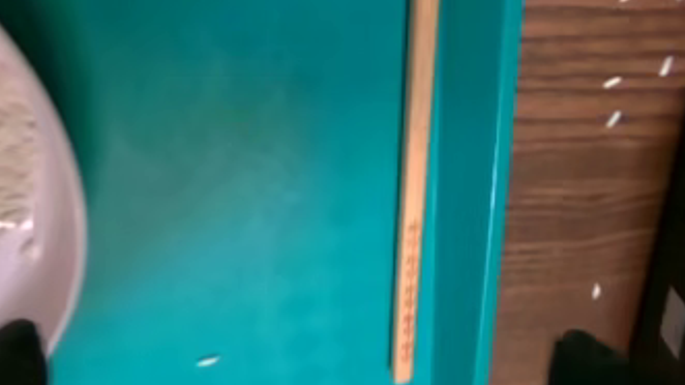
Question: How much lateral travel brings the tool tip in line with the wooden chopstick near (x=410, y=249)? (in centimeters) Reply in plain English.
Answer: With respect to the gripper tips, the lateral displacement of the wooden chopstick near (x=410, y=249) is 3.6 centimeters right.

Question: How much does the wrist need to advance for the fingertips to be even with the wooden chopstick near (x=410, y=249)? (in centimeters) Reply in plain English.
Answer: Ignoring sideways offset, the wooden chopstick near (x=410, y=249) is ahead of the fingertips along the tool axis by 10.5 centimeters.

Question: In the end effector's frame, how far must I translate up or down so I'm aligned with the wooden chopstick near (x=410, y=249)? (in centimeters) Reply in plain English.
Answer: The up/down offset of the wooden chopstick near (x=410, y=249) from the tool axis, in the gripper's frame, is 6.1 centimeters down.

